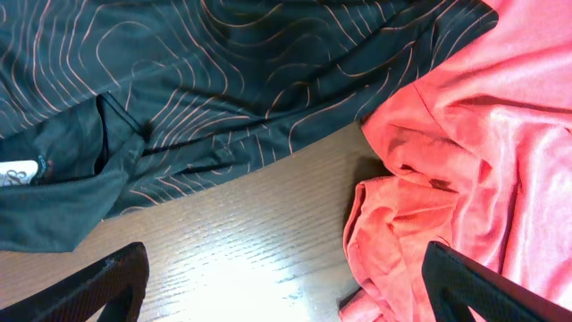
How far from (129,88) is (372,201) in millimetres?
239

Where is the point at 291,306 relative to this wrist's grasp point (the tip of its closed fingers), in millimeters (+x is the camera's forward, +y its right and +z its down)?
(172, 8, 101)

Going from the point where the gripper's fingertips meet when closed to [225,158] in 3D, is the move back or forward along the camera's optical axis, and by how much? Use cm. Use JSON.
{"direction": "forward", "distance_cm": 16.6}

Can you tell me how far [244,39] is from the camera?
0.867 ft

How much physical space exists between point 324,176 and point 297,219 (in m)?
0.047

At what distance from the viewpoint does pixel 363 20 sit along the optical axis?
0.262 metres

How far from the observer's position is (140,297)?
92 mm

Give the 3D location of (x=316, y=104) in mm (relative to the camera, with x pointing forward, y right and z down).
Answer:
(259, 30, -49)

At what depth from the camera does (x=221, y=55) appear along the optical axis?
0.264 meters

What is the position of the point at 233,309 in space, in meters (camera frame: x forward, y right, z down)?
(0.265, -0.046, 0.137)

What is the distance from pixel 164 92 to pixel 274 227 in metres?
0.158

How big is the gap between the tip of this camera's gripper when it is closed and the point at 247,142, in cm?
17.6

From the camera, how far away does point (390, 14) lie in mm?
263

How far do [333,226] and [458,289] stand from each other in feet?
0.636

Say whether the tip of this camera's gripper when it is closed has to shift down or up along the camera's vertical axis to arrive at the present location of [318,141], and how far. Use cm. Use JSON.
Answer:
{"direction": "up", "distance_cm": 5.1}

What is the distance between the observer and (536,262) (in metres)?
0.270

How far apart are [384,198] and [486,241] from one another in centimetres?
10.6

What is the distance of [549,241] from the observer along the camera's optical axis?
273mm

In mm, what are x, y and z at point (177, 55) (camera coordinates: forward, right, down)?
(261, -96, -95)

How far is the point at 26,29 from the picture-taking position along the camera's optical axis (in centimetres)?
25.8

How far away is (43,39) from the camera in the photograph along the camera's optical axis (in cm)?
25.7
